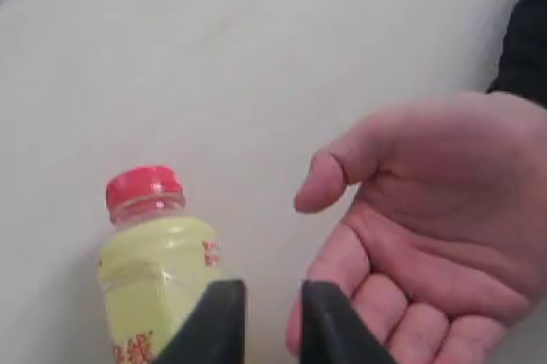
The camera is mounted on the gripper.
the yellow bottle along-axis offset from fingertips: 17.0cm
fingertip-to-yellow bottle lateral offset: left: 5.4cm
